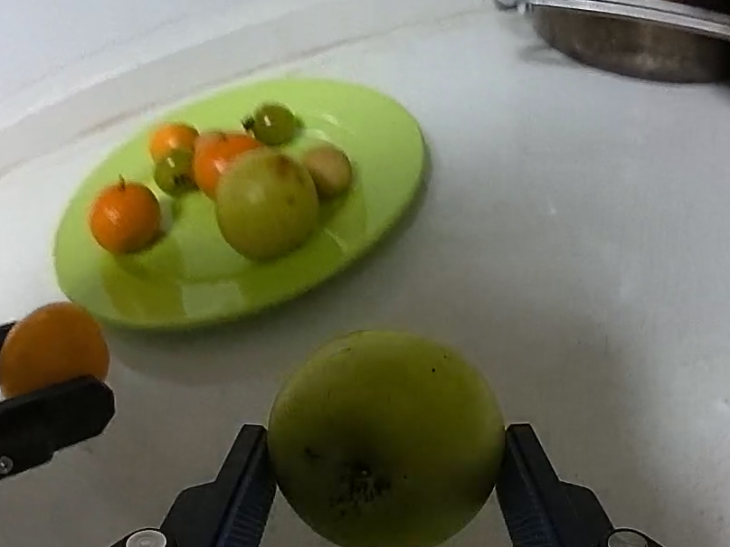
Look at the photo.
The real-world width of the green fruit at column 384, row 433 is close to 4.6 centimetres.
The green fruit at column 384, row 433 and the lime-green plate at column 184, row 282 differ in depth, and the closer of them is the green fruit.
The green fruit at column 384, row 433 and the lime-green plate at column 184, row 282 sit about 19.1 centimetres from each other.
